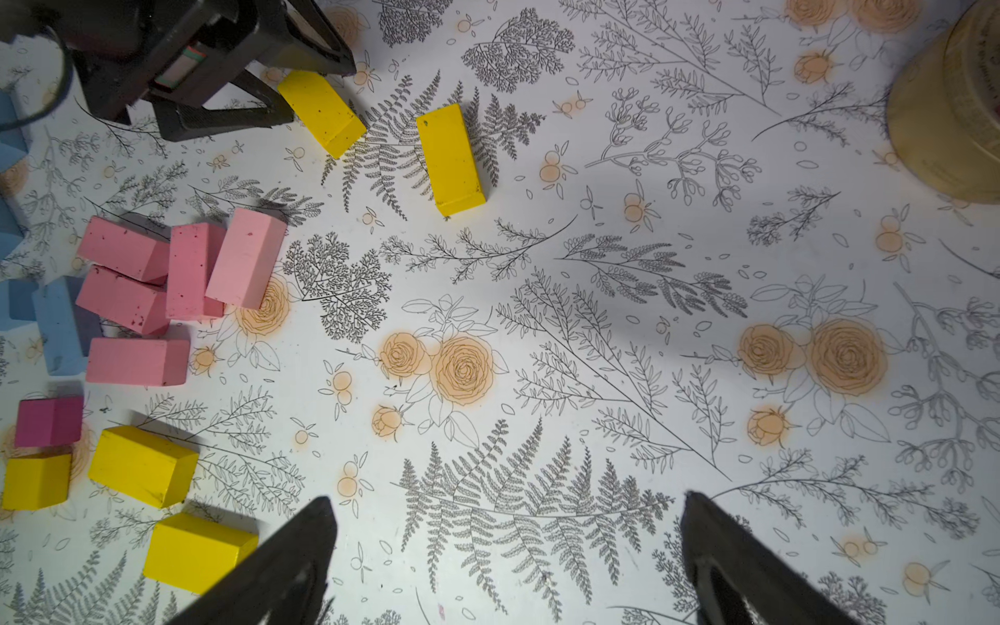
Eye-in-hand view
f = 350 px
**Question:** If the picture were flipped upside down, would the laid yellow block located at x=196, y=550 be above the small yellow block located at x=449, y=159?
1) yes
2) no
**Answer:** 1) yes

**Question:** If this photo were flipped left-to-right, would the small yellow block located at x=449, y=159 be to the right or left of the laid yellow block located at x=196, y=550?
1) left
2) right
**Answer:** 1) left

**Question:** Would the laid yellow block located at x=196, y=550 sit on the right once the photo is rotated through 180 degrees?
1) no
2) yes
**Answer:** 2) yes

